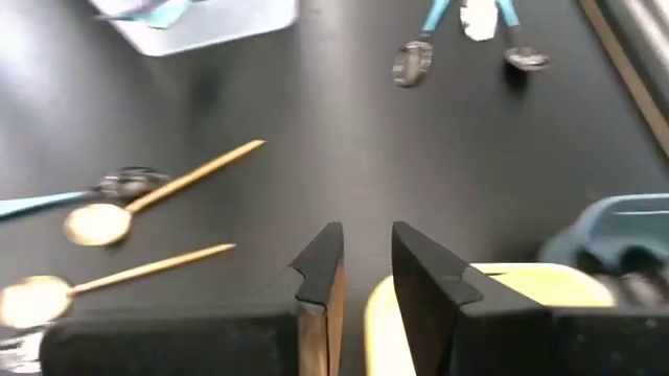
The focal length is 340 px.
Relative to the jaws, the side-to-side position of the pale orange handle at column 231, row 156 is 4.3 inches to the left.
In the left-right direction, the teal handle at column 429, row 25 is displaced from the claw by 3.9 inches to the right.
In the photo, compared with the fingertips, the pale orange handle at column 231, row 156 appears higher.
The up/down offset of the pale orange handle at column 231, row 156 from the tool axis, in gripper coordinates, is 1.2 inches down.
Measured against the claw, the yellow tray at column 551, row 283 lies right.
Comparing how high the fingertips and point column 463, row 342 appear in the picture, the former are higher.
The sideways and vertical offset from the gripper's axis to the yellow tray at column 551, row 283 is 5.0 inches to the right and 3.0 inches down.
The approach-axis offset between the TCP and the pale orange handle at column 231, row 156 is 8.6 inches.
